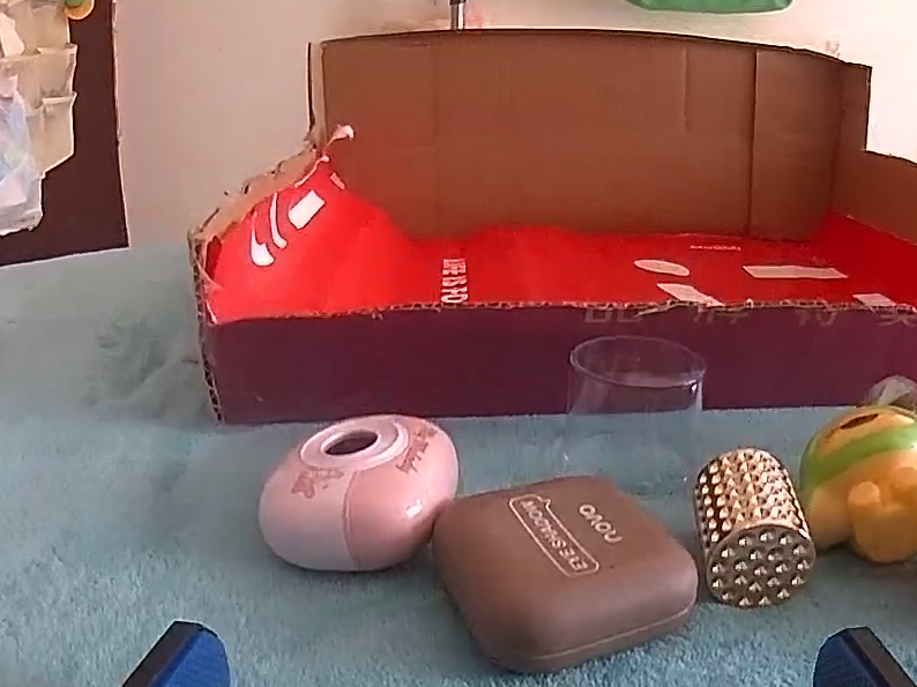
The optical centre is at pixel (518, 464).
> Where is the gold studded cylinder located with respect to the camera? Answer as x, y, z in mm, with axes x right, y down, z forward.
(49, 20, 144)
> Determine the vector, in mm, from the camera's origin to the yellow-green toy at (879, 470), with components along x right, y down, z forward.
(85, 10, 152)
